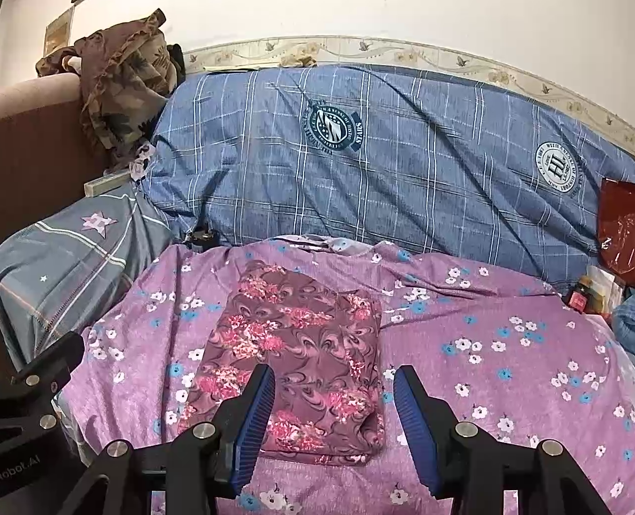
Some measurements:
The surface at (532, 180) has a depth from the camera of 54.9 cm.
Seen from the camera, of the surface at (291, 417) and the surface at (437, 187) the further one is the surface at (437, 187).
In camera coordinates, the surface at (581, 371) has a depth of 33.5 cm.
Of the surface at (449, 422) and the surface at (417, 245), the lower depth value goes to the surface at (449, 422).
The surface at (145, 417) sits 28.7 cm from the camera.
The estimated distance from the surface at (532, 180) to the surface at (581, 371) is 42.3 cm.
